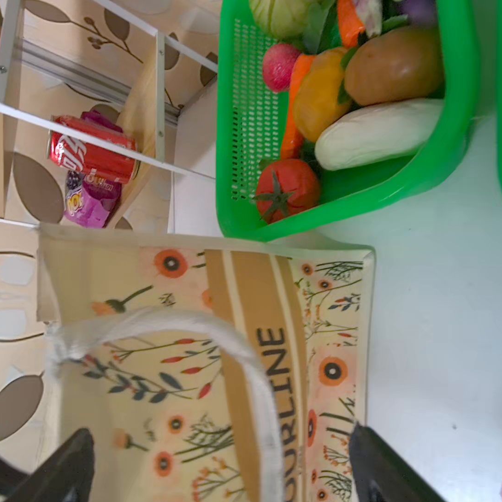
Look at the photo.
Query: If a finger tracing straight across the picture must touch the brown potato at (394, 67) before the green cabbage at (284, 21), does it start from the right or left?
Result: right
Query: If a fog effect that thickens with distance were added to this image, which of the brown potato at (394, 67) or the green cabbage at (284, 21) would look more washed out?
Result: the green cabbage
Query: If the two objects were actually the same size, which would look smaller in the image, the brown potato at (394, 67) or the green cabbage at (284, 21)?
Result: the green cabbage
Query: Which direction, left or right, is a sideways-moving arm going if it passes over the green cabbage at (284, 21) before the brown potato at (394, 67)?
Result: right
